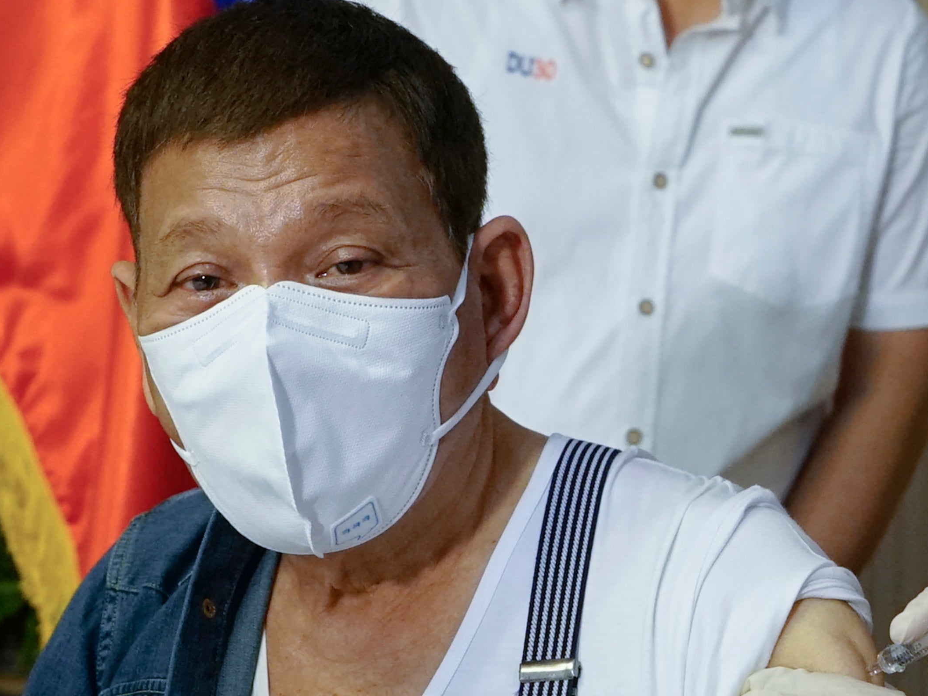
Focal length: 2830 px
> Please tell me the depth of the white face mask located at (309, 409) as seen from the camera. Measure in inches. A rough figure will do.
46 in
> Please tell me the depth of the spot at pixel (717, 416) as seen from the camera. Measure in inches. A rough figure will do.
63 in
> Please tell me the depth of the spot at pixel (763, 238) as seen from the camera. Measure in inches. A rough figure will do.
64 in
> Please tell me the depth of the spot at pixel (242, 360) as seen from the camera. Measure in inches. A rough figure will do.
45 in
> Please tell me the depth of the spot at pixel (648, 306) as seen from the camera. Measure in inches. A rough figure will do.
63 in
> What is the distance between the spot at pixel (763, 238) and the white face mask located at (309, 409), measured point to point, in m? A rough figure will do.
0.50 m
